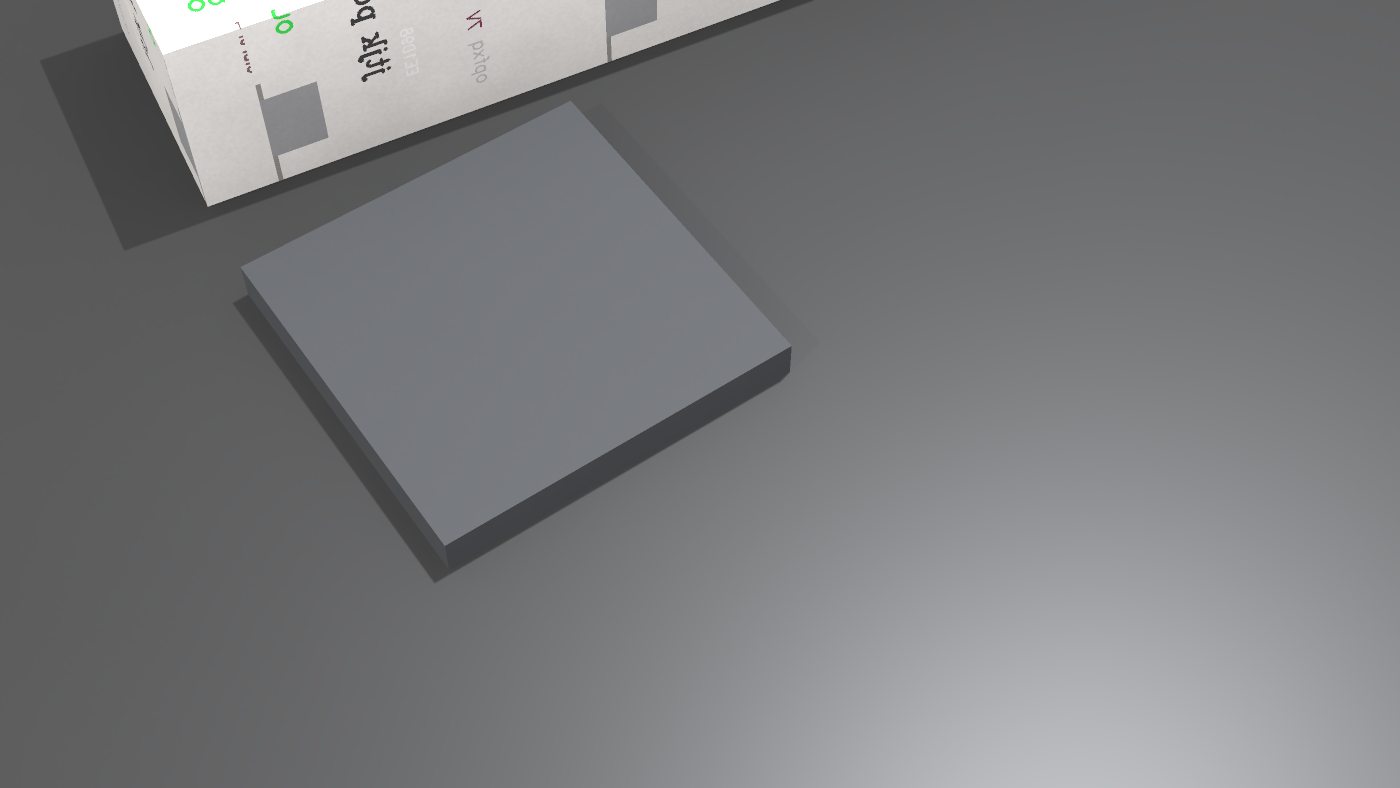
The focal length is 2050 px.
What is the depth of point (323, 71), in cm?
34.2
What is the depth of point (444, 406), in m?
0.322
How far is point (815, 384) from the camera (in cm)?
33.4
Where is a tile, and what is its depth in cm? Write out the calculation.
Pixel: (514, 329)
Edge pixels: (341, 420), (680, 223)
Apparent span = √((680 - 341)² + (420 - 223)²) = 392 px
Physical span ≈ 6.6 cm
Distance = focal length × physical span / apparent span = 2050 × 6.6 / 392 = 34.5 cm
